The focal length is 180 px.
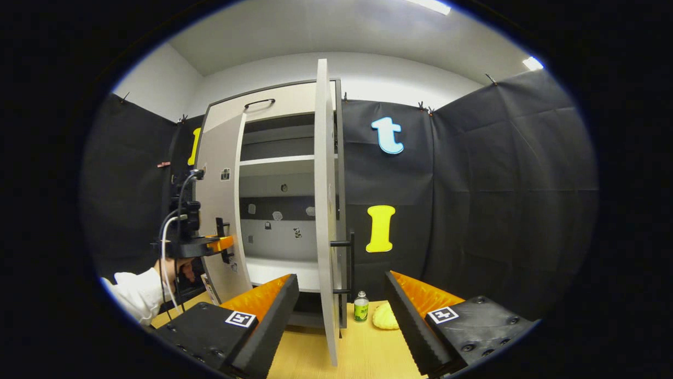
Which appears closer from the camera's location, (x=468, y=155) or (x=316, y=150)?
(x=316, y=150)

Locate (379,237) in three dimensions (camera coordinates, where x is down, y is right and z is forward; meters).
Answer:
(0.293, 0.236, 0.895)

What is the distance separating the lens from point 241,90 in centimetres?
97.5

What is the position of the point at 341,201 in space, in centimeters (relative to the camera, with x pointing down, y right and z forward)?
(3.8, 1.3, 47.8)

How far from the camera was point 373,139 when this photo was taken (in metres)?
0.95

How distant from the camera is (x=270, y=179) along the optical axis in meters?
0.73

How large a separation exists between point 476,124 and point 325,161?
972 mm

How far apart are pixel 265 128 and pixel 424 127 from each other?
0.97 metres

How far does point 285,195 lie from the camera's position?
735mm

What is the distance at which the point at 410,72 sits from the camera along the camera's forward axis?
1074 millimetres

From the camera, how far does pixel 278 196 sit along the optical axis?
0.73 m

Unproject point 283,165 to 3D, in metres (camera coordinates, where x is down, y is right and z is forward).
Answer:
(-0.088, -0.172, 0.544)

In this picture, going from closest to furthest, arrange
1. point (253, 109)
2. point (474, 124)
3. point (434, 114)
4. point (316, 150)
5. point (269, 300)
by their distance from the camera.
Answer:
point (269, 300) → point (316, 150) → point (253, 109) → point (474, 124) → point (434, 114)

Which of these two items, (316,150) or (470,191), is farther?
(470,191)

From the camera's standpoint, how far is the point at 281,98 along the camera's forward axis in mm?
469

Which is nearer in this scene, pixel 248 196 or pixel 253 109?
pixel 253 109

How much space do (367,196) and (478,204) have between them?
23.35 inches

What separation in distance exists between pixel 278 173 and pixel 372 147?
0.54 meters

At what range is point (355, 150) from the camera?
924 millimetres

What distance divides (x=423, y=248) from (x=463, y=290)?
1.317 ft

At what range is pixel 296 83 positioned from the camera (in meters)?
0.48

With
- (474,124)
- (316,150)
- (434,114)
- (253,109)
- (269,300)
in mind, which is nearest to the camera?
(269,300)

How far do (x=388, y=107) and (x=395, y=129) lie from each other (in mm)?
207
